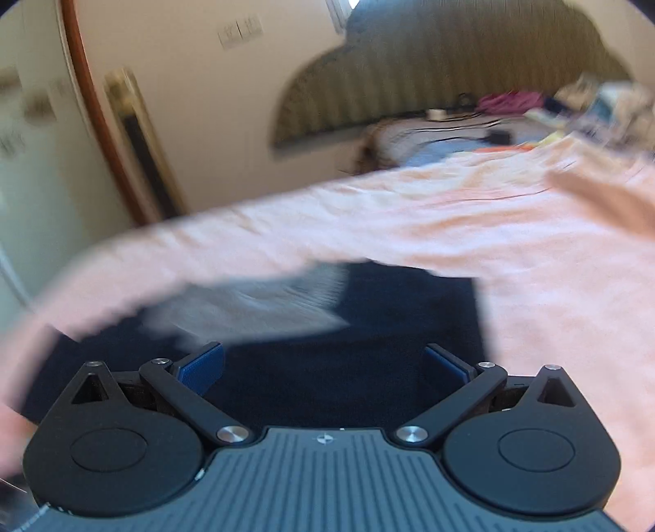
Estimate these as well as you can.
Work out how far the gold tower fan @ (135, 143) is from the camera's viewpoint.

89.4cm

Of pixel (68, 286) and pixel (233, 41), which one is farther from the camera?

Pixel (233, 41)

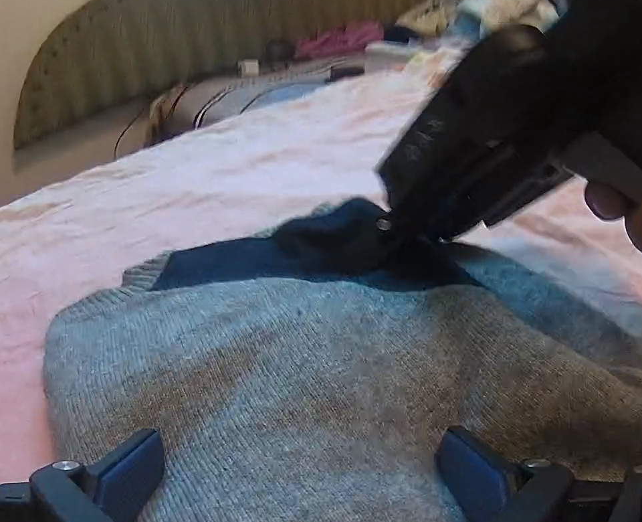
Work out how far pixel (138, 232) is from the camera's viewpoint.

36.0cm

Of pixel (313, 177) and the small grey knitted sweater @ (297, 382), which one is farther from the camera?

Pixel (313, 177)

